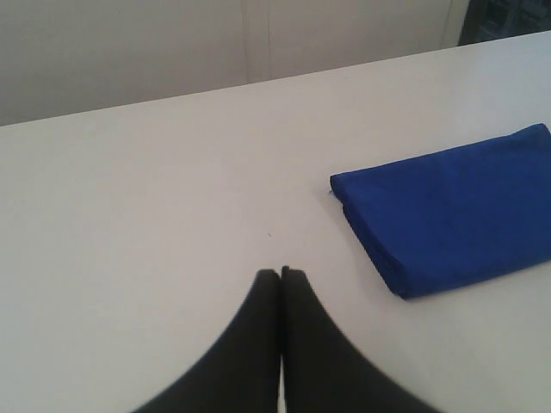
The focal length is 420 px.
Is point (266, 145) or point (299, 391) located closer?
point (299, 391)

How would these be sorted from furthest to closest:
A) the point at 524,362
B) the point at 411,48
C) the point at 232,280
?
the point at 411,48, the point at 232,280, the point at 524,362

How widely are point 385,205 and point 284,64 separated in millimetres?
438

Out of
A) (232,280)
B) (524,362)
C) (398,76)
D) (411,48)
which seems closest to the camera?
(524,362)

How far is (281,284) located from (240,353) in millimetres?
33

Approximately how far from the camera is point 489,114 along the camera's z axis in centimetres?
63.2

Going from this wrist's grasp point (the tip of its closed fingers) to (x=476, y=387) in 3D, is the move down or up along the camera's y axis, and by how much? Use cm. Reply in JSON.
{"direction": "down", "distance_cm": 12.0}

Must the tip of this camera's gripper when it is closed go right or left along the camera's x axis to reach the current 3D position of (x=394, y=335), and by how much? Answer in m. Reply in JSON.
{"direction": "right", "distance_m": 0.100}

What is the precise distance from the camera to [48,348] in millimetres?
360

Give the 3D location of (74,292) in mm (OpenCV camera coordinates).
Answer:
(-188, 99, 404)

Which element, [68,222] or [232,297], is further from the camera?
[68,222]

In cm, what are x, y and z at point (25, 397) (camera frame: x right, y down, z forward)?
(-19.1, 16.1, 32.8)

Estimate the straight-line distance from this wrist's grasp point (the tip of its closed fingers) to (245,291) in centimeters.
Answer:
28.8

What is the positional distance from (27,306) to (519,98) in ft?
2.336

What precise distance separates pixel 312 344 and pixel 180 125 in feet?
1.929

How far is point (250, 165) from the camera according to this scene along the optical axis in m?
0.552

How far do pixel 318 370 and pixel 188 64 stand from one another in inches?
28.59

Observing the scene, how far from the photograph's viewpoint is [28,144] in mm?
604

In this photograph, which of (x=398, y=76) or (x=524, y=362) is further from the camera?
(x=398, y=76)

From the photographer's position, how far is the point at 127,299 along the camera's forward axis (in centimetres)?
39.5

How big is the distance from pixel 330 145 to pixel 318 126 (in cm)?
5.3

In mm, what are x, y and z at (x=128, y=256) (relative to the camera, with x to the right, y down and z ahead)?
(-149, 71, 436)

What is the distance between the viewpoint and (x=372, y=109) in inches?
25.67

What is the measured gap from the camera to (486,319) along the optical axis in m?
0.368

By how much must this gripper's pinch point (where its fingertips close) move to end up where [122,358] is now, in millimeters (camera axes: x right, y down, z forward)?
(-126, 109, 231)

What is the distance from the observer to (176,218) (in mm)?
479

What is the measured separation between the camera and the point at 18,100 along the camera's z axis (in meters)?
0.673
